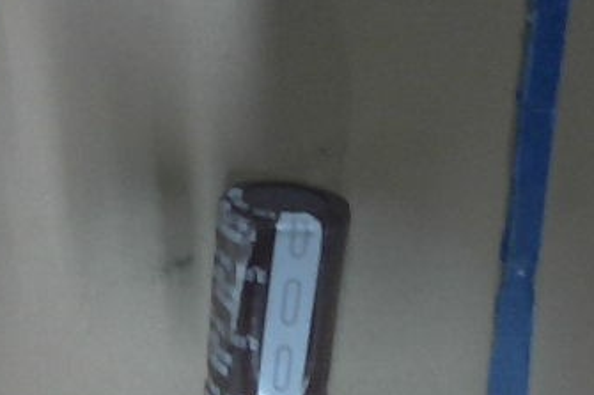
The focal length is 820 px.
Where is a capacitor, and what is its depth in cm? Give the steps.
Position in the image: (282, 234)
Edge pixels: (211, 301), (335, 312)
Span in the image = √((335 − 211)² + (312 − 301)²) = 124 px
True span ≈ 2.8 cm
Distance = focal length × true span / span in the image = 820 × 2.8 / 124 = 18.5 cm
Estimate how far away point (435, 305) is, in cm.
20.7
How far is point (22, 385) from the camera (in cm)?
22.2
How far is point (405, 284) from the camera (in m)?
0.205
